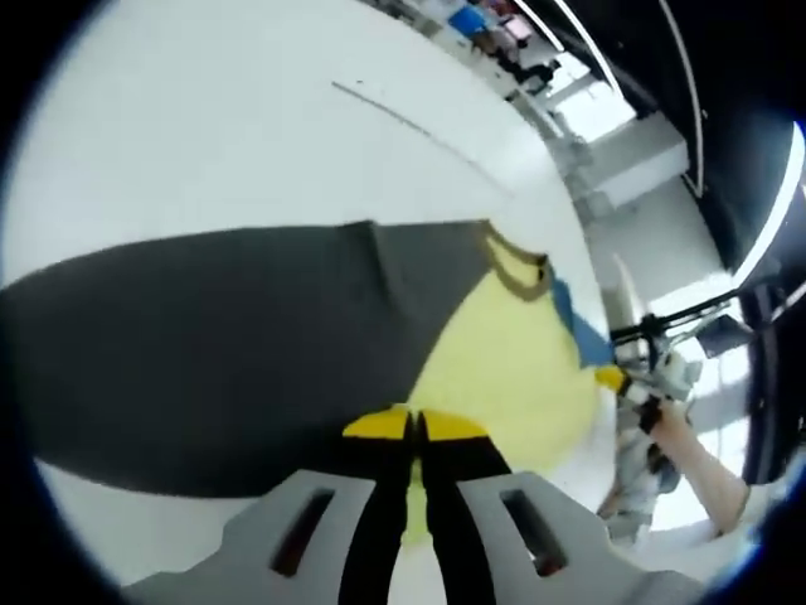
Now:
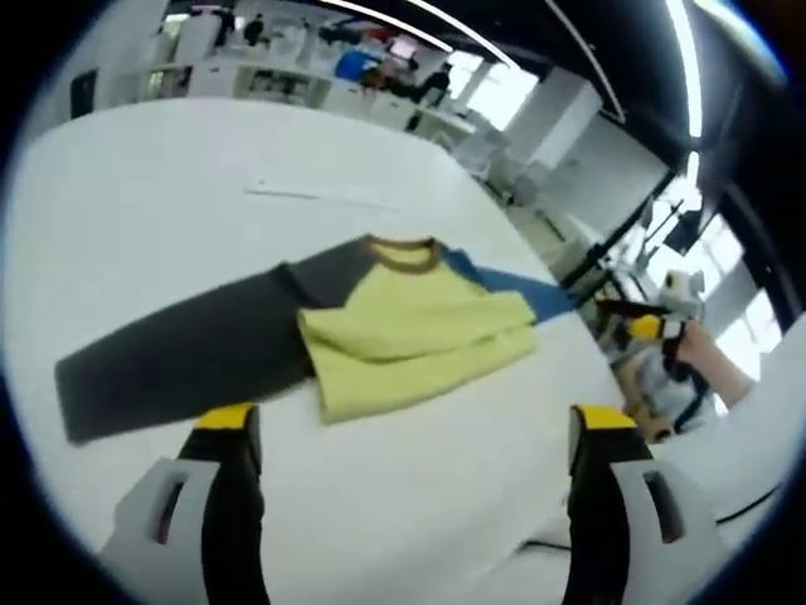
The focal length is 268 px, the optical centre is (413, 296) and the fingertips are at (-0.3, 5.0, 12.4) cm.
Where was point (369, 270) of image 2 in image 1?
[482, 275]
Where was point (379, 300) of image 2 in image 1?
[483, 322]
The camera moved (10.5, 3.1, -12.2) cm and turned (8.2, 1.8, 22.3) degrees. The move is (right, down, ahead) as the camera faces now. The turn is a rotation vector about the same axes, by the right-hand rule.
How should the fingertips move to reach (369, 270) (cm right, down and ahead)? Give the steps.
Match in image 1: (482, 275)
Lens distortion: small
With the camera's turn undone = (482, 275) rotated by (-8.2, -1.8, -22.3) degrees = (467, 290)
Disparity in x = 467 - 369 = 98 px
Pixels from centre = 467 - 413 = 54 px
Depth = (focal length * move right - pixels from centre * move ahead) / disparity = (268 * 10.5 - 54 * (-12.2)) / 98 = (2814 - (-658.8)) / 98 = 3472.8 / 98 = 35.4 cm
Right of the camera = (x - centre x) * depth / focal length = (369 - 413) * 35.4 / 268 = -5.8 cm
Down from the camera = (y - centre y) * depth / focal length = (270 - 296) * 35.4 / 268 = -3.4 cm
Offset = (right, down, depth) - fingertips = (-5.8, -3.4, 35.4) - (-0.3, 5.0, 12.4) = (-5.5, -8.4, 23.0) cm
Would closing now pinch that exact spot? no
